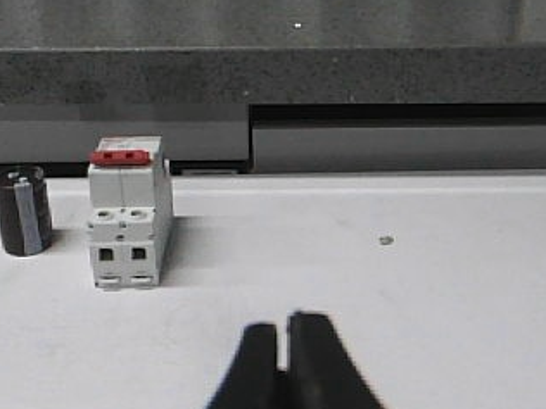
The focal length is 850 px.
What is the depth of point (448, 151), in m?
0.571
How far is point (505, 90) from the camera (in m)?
0.545
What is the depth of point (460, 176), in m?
0.568
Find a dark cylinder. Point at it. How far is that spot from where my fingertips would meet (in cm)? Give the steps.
Where the fingertips would meet: pixel (302, 385), depth ≈ 11.7 cm
Dark cylinder: pixel (19, 190), depth ≈ 47.1 cm
Ahead = object depth - fingertip depth = 47.1 - 11.7 = 35.4 cm
Right of the fingertips ≈ -14.7 cm
Down from the fingertips ≈ -1.1 cm
Distance = √(ahead² + right² + down²) = √(35.4² + (-14.7)² + (-1.1)²) = 38.3 cm
